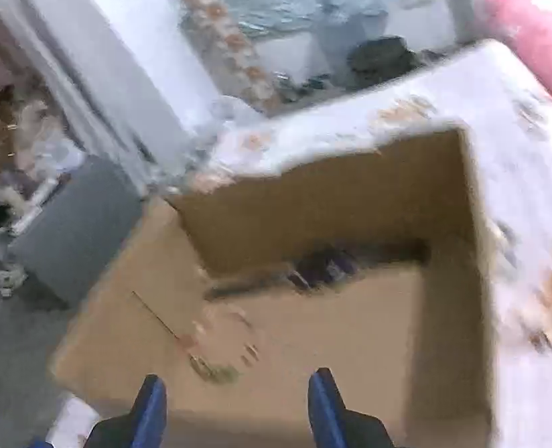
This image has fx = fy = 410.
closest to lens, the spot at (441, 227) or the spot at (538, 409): the spot at (538, 409)
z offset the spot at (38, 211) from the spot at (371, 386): 1.19 metres
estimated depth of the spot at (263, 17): 2.02 metres
